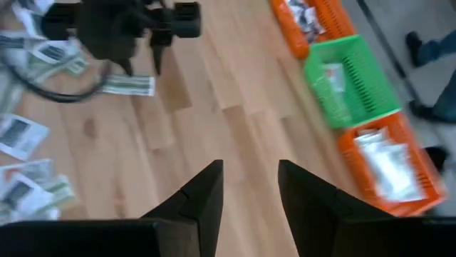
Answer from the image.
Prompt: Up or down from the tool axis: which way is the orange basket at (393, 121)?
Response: down

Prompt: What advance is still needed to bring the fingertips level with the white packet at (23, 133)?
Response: 19.1 centimeters

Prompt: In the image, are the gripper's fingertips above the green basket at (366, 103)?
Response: no

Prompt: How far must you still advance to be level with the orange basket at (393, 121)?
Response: 27.4 centimeters

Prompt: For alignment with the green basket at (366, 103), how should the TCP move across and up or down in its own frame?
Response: 23.9 centimeters to the right; 5.1 centimeters down

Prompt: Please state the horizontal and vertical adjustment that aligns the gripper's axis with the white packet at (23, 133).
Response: 29.4 centimeters to the left; 5.9 centimeters down

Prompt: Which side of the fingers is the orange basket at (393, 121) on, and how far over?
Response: 26.3 centimeters to the right

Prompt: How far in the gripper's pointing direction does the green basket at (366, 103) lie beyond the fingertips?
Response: 32.3 centimeters

